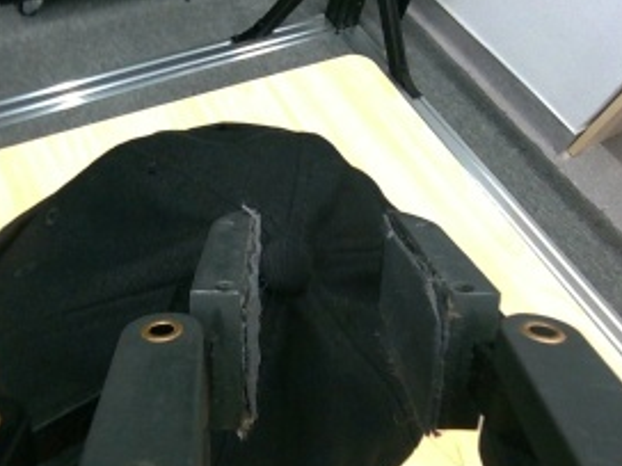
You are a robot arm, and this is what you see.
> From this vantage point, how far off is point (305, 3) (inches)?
62.0 inches.
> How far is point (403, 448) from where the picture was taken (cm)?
17.1 centimetres.
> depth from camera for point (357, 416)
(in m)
0.151 metres.
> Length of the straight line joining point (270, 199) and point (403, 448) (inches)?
3.8 inches.
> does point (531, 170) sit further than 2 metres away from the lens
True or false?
False.
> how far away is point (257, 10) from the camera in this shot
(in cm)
154.3 centimetres.
